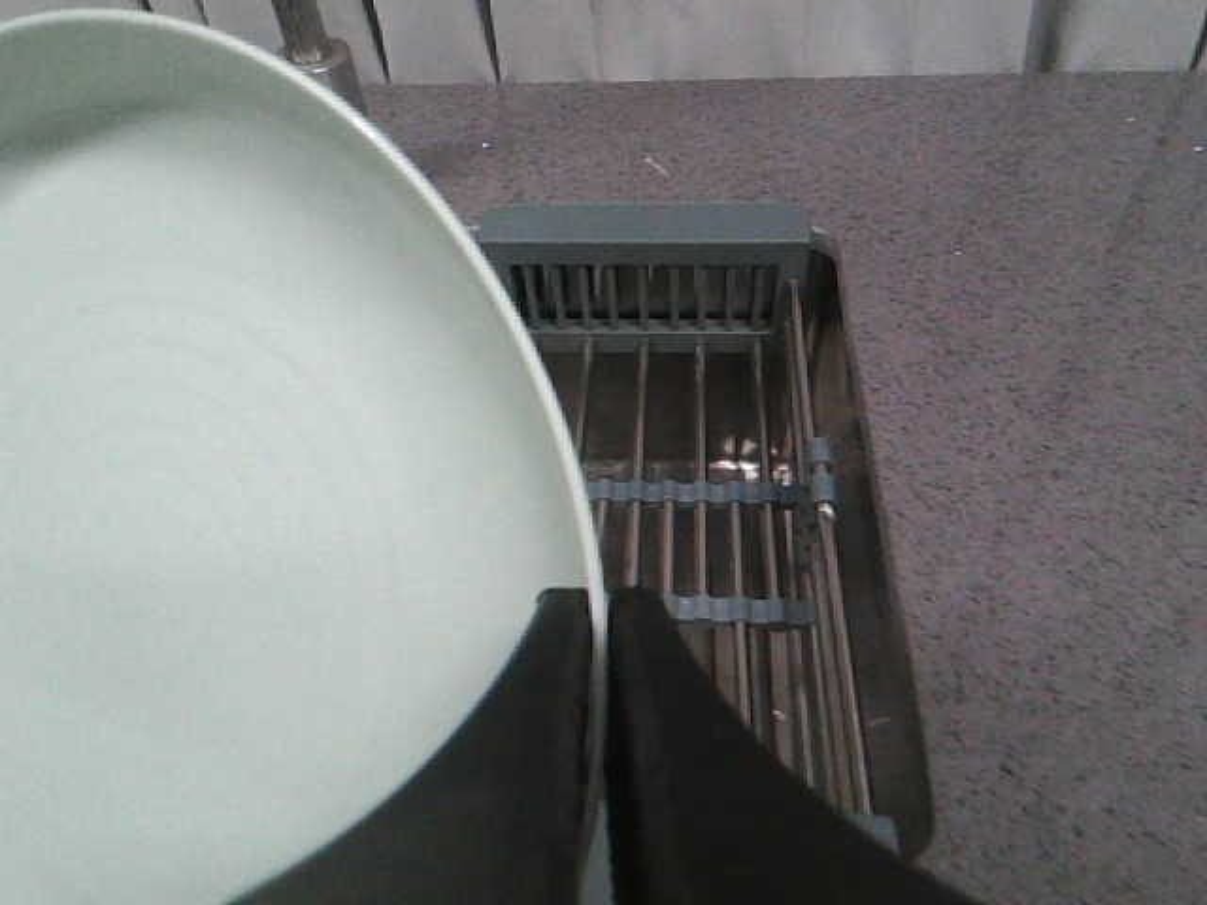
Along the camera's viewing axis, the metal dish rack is five hundred fifty-one millimetres out.
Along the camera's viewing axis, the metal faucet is five hundred three millimetres out.
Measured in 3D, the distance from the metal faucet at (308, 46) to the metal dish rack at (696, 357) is two hundred seventy-one millimetres.
